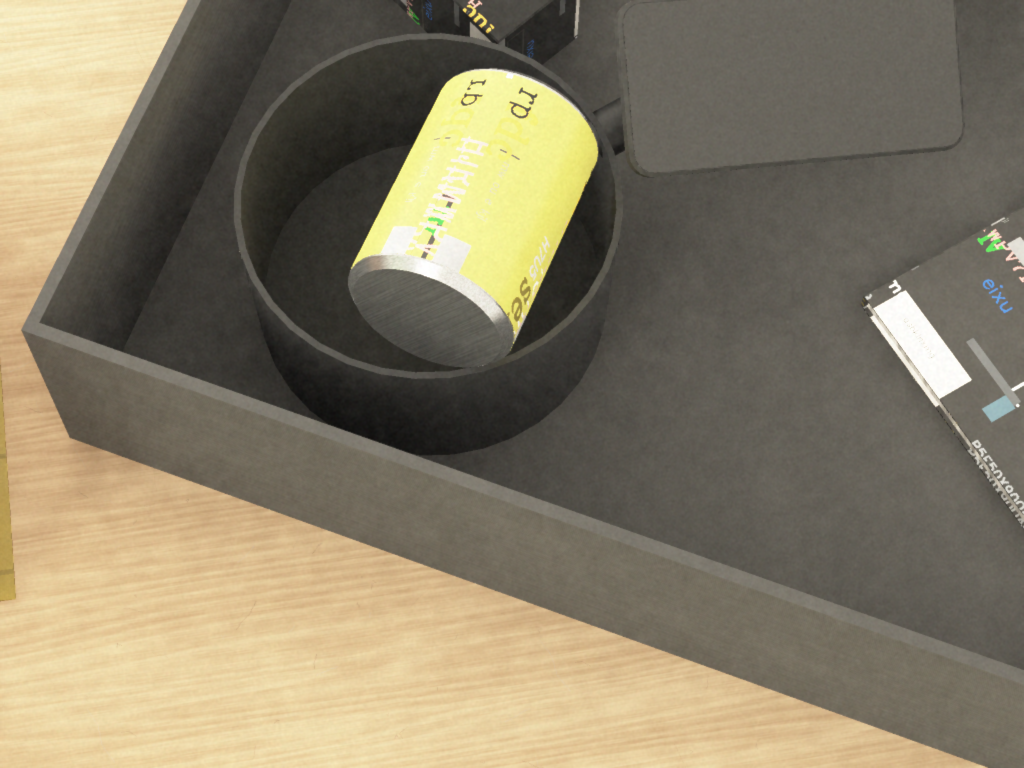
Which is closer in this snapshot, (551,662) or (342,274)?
(551,662)

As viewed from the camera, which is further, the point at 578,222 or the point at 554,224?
the point at 578,222

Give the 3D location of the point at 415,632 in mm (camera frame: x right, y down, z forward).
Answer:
(-43, 111, 1025)

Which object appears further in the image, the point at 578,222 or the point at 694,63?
the point at 578,222

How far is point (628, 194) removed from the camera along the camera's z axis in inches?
43.69

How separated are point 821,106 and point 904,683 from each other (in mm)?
254

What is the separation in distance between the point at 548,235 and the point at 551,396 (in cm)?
11.2

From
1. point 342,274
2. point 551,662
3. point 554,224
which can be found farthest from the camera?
point 342,274

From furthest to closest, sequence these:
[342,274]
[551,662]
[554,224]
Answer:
1. [342,274]
2. [551,662]
3. [554,224]

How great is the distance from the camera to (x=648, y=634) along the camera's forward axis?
1.009 m

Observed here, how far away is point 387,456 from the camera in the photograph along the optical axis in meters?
0.929

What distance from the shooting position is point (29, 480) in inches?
41.41

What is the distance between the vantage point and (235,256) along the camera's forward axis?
3.591ft

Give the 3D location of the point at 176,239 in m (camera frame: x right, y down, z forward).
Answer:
(-0.161, -0.069, 1.098)

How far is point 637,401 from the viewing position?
1.067m

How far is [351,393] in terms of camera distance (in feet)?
3.285

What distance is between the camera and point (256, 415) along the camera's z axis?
93.9cm

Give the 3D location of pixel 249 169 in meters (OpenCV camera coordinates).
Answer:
(-0.116, -0.095, 1.014)

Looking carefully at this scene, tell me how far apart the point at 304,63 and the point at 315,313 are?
139mm

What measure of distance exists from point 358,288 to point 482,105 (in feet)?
0.306

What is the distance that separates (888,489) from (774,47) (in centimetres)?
21.0

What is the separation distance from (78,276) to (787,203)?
34.6cm

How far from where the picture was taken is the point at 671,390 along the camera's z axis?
1069 millimetres
